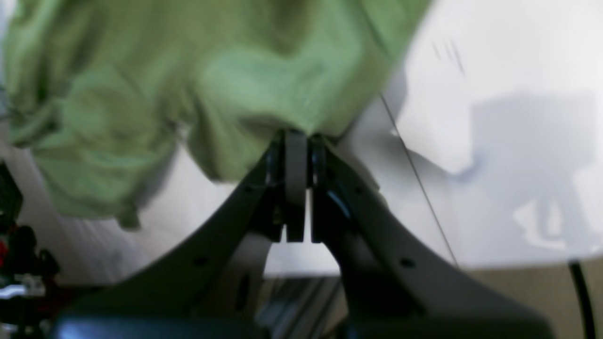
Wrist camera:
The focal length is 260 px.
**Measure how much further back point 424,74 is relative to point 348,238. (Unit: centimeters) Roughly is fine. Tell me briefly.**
Relative to point 348,238, point 424,74 is further back by 4 centimeters.

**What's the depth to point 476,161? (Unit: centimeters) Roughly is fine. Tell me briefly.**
The range from the camera to point 476,161 is 13 centimeters.

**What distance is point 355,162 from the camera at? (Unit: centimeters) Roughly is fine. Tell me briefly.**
The z-distance from the camera to point 355,162 is 15 centimeters.

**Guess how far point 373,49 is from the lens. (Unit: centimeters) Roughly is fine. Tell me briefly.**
Measured from the camera, point 373,49 is 11 centimeters away.

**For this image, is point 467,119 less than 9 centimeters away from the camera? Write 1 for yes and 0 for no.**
0

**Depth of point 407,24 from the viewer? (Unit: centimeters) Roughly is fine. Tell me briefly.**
Looking through the camera, point 407,24 is about 11 centimeters away.

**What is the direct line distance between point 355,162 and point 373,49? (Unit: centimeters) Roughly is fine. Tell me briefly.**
The 3D distance between point 355,162 and point 373,49 comes to 6 centimeters.

